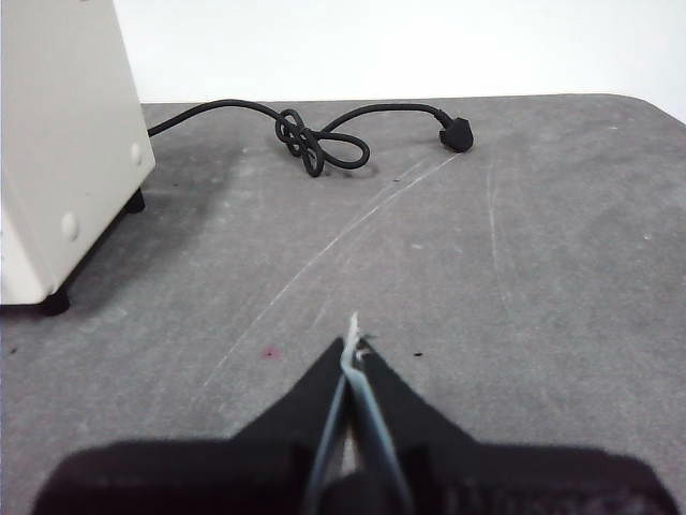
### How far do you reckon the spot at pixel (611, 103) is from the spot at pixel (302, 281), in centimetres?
About 56.1 cm apart.

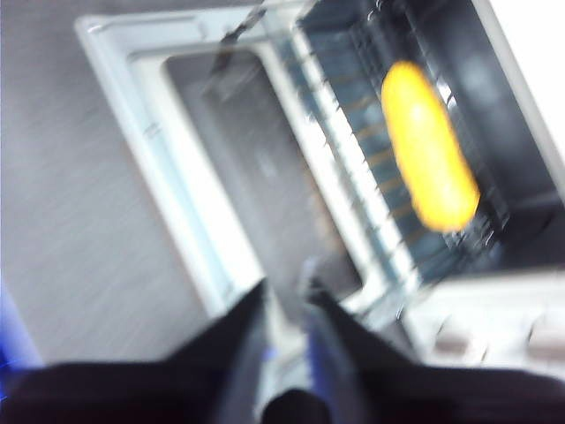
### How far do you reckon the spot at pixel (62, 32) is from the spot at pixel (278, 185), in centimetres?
About 20.0 cm apart.

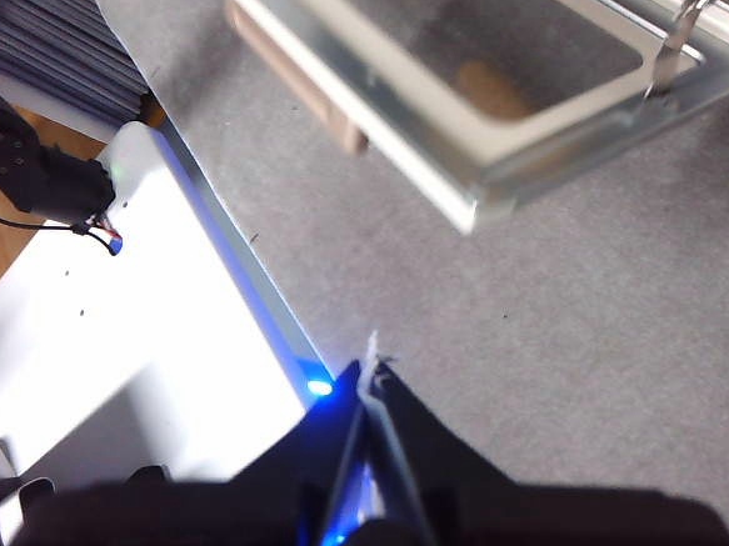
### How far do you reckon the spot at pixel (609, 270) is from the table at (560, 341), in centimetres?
About 4.5 cm apart.

